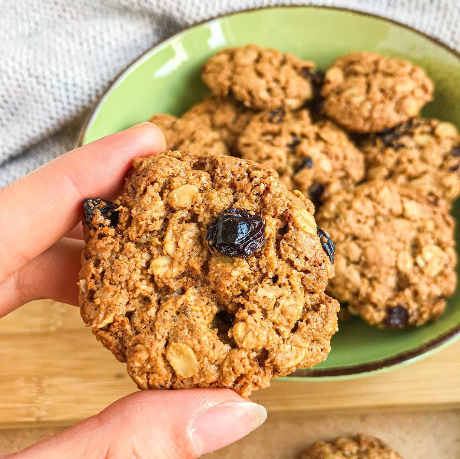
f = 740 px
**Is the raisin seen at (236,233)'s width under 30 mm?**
yes

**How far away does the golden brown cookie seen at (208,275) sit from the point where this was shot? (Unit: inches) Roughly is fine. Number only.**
7

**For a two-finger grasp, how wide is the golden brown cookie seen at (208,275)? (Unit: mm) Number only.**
63

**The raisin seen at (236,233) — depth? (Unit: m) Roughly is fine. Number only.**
0.16

